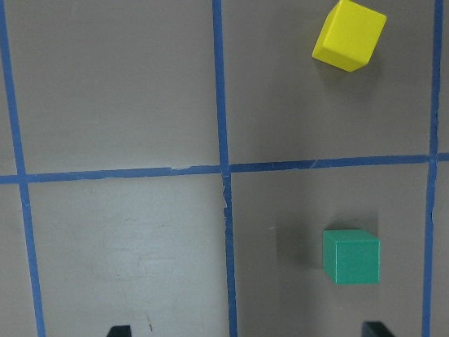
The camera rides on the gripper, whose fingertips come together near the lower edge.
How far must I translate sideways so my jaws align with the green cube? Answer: Right by 13.2 centimetres.
